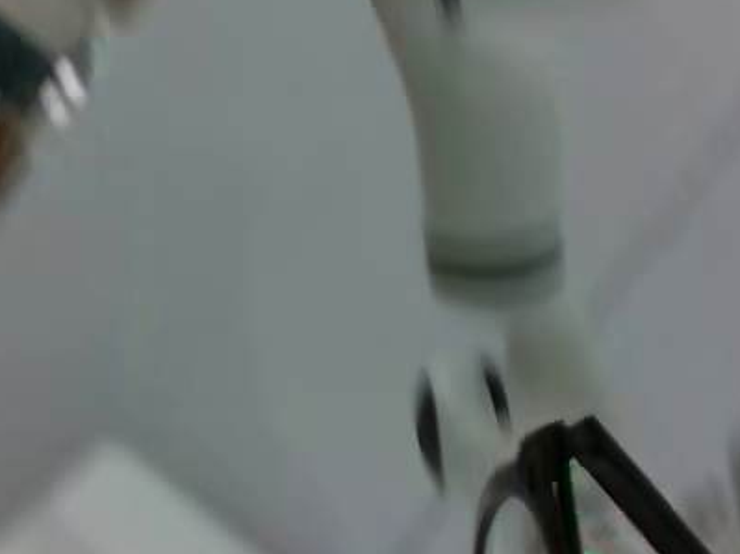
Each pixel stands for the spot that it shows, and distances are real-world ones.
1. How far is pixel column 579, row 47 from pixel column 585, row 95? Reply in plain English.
It comes to 3.0 centimeters.
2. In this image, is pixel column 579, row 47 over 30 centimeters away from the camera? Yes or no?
Yes.
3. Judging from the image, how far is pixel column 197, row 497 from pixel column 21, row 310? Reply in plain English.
Estimated: 18.0 centimeters.
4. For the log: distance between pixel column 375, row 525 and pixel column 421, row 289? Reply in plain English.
16.5 centimeters or so.
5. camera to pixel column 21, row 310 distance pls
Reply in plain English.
77.4 centimeters from the camera.
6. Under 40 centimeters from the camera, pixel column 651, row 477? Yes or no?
No.
